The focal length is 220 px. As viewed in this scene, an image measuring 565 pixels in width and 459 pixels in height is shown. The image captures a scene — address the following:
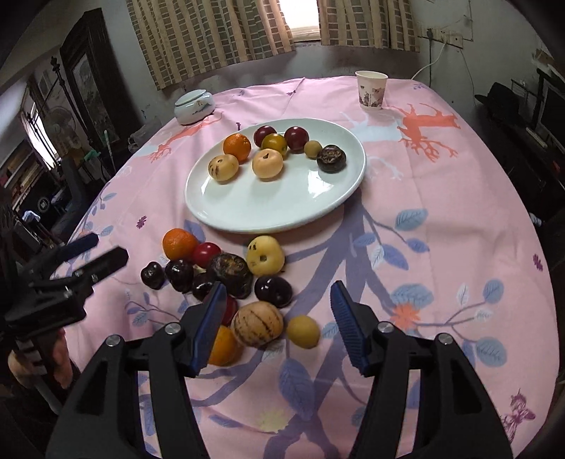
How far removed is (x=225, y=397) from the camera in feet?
0.46

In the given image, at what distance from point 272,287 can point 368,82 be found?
43.3cm

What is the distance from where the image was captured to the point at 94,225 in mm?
358

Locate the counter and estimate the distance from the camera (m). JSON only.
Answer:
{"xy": [441, 218], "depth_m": 0.196}

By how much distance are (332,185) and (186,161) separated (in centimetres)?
31.1

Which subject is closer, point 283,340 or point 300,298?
point 283,340

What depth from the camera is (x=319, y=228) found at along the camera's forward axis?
239mm

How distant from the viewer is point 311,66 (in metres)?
0.91

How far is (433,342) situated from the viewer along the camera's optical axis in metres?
0.06

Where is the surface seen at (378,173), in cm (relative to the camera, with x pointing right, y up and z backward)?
(13.4, 7.8, -26.9)

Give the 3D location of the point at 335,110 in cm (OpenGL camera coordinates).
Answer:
(12.3, 26.6, -41.8)

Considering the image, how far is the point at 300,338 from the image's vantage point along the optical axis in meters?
0.15

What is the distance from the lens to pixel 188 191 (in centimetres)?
28.2

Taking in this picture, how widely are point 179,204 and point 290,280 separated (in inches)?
8.50

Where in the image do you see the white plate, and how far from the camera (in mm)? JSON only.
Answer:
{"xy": [219, 207], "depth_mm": 284}

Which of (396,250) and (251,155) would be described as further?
(251,155)

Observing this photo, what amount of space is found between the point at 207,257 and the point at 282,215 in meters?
0.10

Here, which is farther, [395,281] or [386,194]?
[386,194]

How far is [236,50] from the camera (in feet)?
2.50
